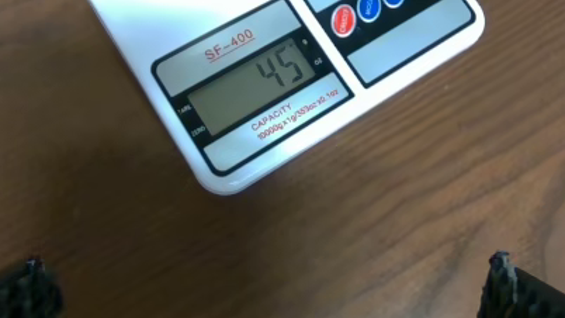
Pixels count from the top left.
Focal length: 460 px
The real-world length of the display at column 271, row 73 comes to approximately 50 millimeters.
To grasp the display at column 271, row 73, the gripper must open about 19 millimeters.
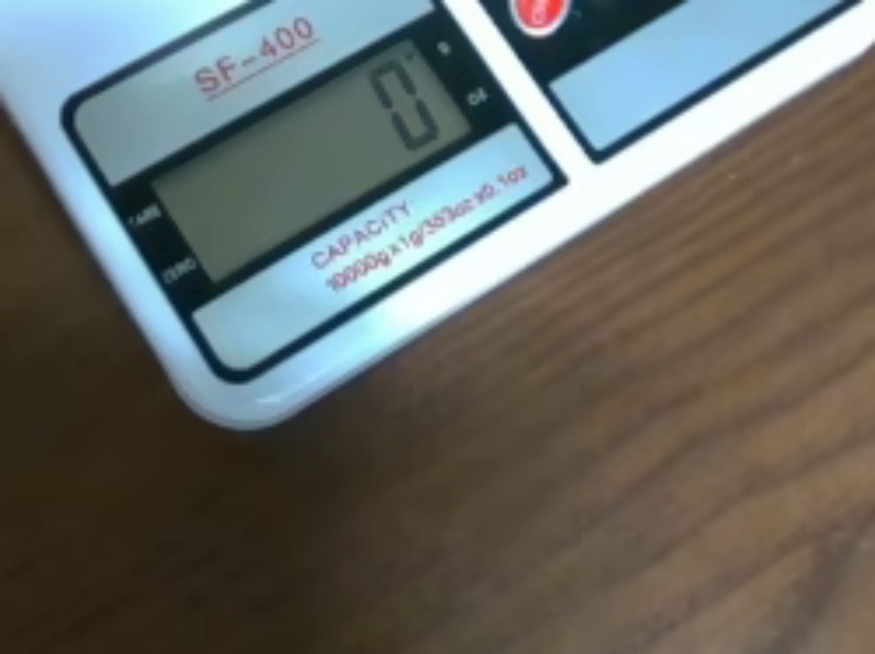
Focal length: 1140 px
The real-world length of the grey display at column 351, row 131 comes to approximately 51 millimeters.
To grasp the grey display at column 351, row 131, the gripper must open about 20 millimeters.
